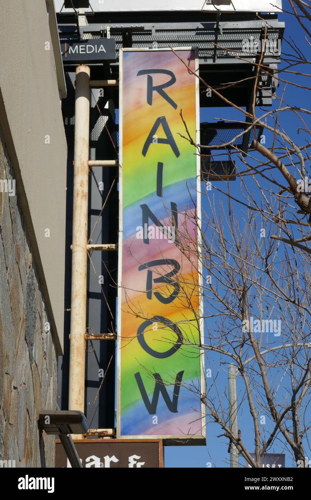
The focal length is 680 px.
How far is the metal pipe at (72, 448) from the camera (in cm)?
643.0
